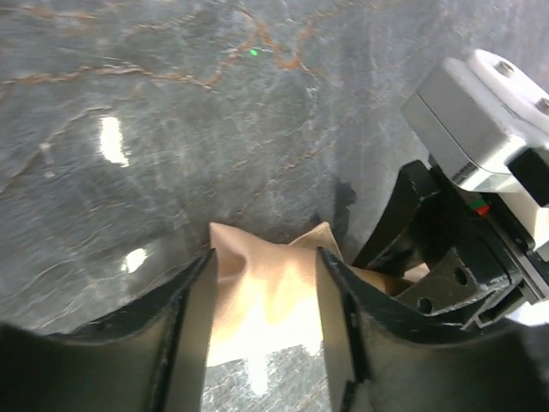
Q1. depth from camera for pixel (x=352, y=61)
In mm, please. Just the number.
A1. 211

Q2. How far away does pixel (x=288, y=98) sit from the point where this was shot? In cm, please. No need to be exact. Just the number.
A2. 19

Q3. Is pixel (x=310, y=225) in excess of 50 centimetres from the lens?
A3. No

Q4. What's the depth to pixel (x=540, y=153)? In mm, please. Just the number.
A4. 103

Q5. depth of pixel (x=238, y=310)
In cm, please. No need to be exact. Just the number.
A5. 17

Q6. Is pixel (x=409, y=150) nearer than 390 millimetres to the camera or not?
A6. Yes

